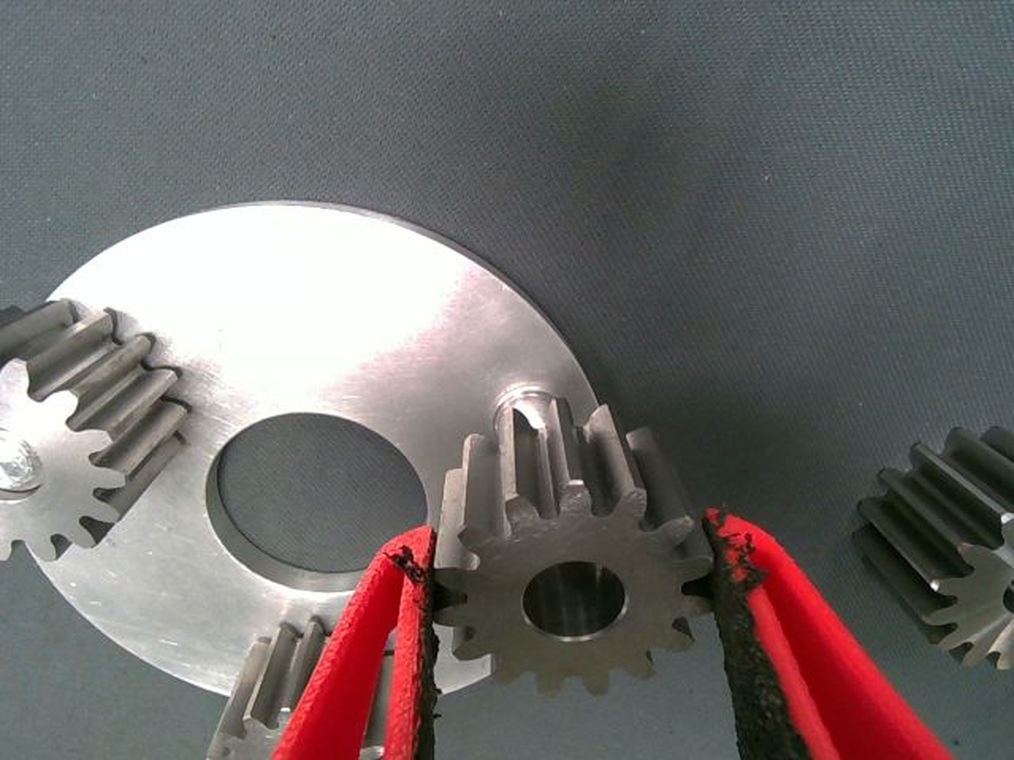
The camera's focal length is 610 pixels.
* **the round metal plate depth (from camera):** 12.2 cm
